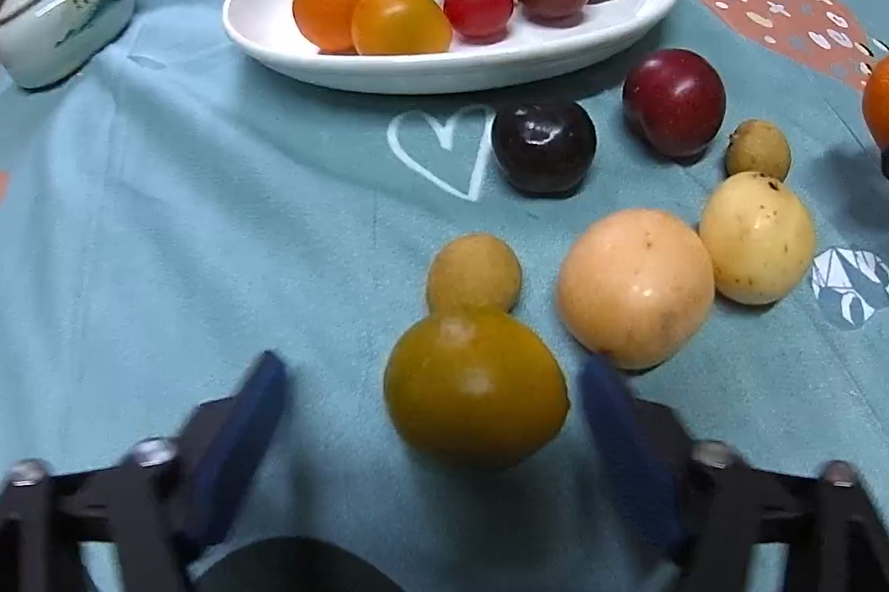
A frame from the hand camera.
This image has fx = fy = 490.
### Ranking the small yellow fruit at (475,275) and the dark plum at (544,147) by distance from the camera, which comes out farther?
dark plum

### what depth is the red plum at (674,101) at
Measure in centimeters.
14.7

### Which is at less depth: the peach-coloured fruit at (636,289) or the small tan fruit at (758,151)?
peach-coloured fruit

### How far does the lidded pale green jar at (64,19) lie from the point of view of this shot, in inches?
10.4

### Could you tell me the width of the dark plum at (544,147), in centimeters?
3.4

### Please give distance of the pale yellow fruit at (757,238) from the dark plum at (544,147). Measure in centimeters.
7.2

